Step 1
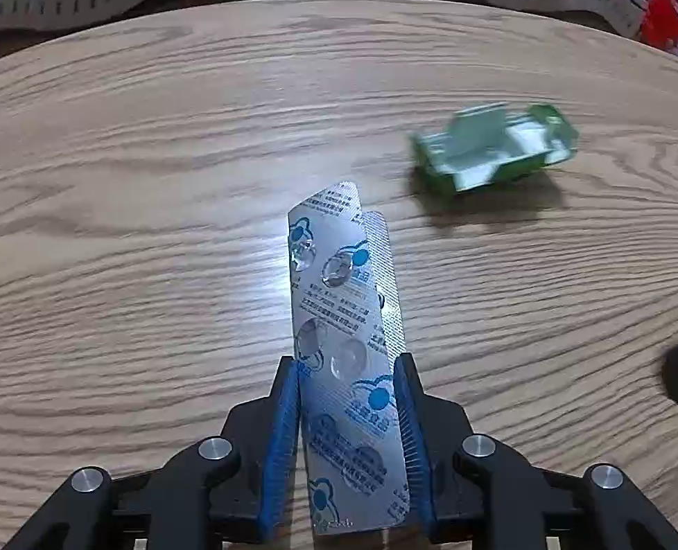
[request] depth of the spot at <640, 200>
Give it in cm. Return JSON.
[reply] {"estimate_cm": 19.4}
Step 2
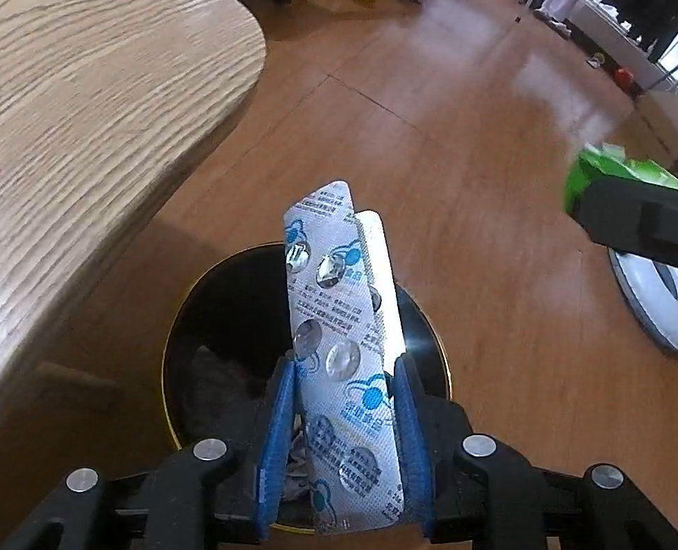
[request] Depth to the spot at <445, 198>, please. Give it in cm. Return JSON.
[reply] {"estimate_cm": 89.4}
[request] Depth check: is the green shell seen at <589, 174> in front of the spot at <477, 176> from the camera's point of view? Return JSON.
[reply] {"estimate": true}
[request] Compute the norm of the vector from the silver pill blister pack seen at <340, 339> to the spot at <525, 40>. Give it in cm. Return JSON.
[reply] {"estimate_cm": 232.1}
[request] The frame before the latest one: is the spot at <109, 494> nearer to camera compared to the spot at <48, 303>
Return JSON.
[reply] {"estimate": true}
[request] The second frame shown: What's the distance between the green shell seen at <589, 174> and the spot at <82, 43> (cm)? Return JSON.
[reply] {"estimate_cm": 21.0}
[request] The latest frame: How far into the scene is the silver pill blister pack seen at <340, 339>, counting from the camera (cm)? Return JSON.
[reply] {"estimate_cm": 12.1}
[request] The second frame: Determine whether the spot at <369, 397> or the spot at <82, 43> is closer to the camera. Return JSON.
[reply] {"estimate": "spot at <369, 397>"}
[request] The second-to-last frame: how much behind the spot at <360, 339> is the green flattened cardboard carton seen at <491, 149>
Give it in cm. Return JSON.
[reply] {"estimate_cm": 5.3}
